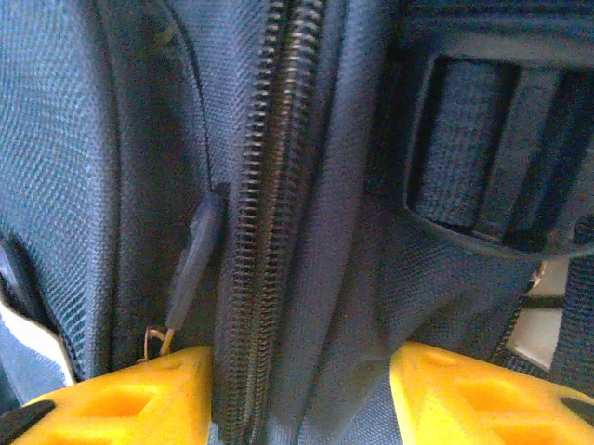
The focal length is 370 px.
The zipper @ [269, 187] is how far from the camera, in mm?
Around 69 millimetres.

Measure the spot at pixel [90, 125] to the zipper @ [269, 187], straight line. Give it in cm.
Around 3.4 centimetres.

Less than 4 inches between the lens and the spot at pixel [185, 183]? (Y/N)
Y.

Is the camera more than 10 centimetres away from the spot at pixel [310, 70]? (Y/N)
N.

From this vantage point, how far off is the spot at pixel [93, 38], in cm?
Around 6.2 centimetres.

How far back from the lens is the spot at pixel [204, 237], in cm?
Around 7.3 centimetres.

